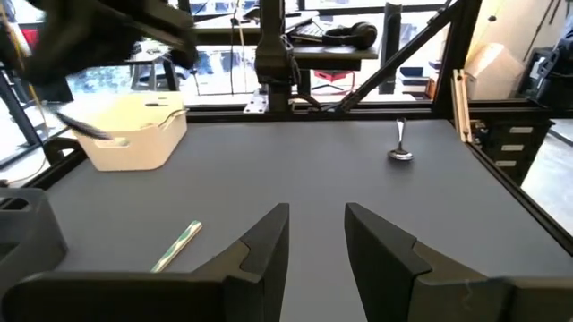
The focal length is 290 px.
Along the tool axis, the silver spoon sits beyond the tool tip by 38.7 centimetres.
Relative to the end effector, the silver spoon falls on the right.
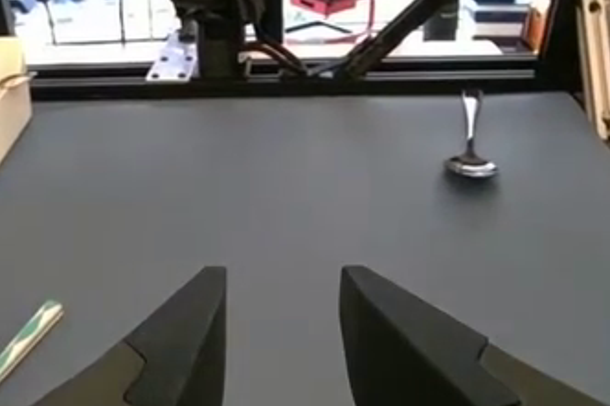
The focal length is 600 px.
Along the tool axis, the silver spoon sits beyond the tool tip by 38.0 centimetres.
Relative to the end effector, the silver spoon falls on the right.
